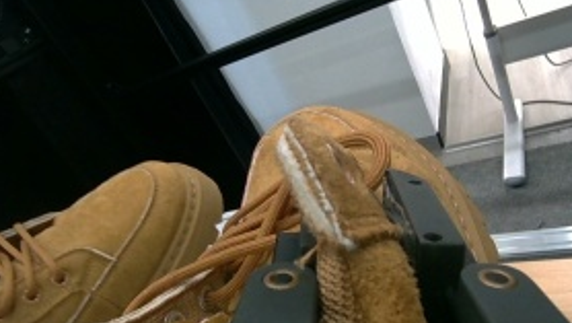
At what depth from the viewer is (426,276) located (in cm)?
7.8

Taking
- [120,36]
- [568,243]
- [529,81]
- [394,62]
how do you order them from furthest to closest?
1. [529,81]
2. [394,62]
3. [120,36]
4. [568,243]

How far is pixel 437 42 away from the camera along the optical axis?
7.024 ft

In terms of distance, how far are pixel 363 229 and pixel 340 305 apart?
1.6 centimetres

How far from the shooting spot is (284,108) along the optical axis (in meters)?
1.898

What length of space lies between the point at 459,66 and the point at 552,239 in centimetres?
128.4

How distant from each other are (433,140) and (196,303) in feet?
5.620

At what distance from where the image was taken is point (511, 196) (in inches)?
53.93

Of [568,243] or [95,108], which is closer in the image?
[568,243]

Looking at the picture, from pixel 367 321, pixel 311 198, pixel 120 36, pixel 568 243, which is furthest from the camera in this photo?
pixel 120 36

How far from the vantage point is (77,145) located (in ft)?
4.511

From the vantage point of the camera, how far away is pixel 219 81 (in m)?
1.779

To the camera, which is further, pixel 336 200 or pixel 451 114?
pixel 451 114

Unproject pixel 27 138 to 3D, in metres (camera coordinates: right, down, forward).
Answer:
(-0.707, -0.061, 1.295)

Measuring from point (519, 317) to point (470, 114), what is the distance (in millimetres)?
1962

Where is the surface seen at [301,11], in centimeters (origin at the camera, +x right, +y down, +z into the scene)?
(5.8, -52.4, 158.7)

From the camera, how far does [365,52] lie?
1649 millimetres

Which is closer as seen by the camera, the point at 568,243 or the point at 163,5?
the point at 568,243

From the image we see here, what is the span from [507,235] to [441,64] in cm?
109.9

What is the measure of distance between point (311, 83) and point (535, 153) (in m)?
0.869

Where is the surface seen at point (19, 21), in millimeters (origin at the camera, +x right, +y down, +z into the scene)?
(-701, -369, 1258)

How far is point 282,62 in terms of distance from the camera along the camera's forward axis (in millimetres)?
1786

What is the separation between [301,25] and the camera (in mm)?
1052
